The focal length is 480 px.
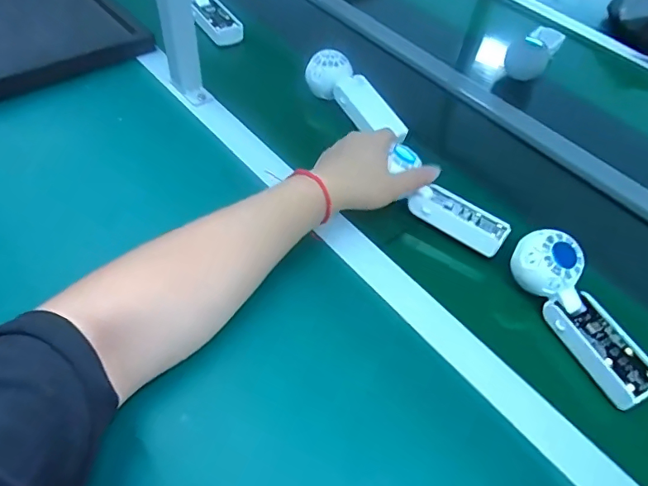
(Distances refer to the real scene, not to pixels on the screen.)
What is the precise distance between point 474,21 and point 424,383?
0.883 metres

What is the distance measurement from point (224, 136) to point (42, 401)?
39.8 cm

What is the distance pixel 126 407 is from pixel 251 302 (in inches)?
5.04

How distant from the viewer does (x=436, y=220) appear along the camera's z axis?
0.511 meters

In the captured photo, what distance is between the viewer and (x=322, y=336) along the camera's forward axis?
17.07 inches

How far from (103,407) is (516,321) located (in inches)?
15.54

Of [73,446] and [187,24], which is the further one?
[187,24]

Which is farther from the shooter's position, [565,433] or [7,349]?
[565,433]

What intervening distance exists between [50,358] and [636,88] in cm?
98.6

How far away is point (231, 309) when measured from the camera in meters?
0.420

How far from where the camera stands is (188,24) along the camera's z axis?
1.874ft

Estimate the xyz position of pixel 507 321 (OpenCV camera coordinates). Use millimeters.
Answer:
(197, 84, 505)

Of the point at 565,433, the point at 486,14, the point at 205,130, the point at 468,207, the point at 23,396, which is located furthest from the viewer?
the point at 486,14

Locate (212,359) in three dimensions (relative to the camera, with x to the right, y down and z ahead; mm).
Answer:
(-93, 98, 403)

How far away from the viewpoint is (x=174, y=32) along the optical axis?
22.53 inches

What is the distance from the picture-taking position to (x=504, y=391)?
40.3cm

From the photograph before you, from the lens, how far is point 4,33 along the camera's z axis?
68.1 centimetres

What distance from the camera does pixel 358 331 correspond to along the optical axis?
17.21 inches

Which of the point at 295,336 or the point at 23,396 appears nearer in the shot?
the point at 23,396

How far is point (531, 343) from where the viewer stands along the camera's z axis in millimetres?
487

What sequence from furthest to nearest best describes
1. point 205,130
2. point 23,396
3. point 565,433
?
point 205,130 → point 565,433 → point 23,396

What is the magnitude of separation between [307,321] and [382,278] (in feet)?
0.274

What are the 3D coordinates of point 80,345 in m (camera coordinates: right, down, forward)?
(-0.153, 0.064, 0.304)
